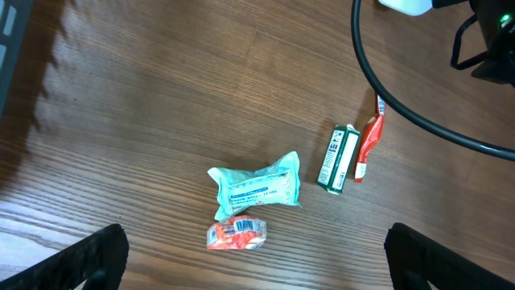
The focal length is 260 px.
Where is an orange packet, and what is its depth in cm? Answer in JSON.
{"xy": [236, 234], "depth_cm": 32.9}
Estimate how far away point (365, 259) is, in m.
0.449
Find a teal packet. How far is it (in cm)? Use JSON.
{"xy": [269, 185], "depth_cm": 33.6}
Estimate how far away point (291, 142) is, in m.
0.387
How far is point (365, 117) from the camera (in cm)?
41.7
